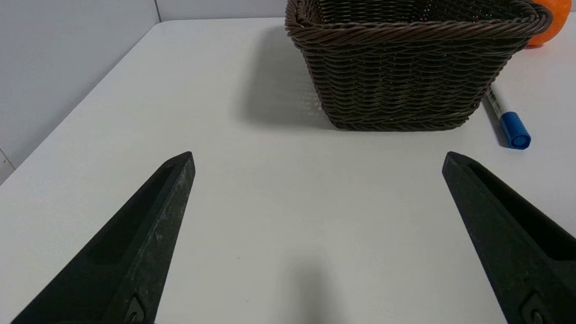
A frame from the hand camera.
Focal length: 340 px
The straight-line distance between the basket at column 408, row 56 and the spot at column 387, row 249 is 16cm.
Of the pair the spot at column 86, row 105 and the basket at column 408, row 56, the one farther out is the spot at column 86, row 105.
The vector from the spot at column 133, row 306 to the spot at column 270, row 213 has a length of 20cm.
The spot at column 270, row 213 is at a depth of 28cm.
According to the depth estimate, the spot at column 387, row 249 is 25cm from the camera.
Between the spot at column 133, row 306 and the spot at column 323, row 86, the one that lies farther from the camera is the spot at column 323, row 86.
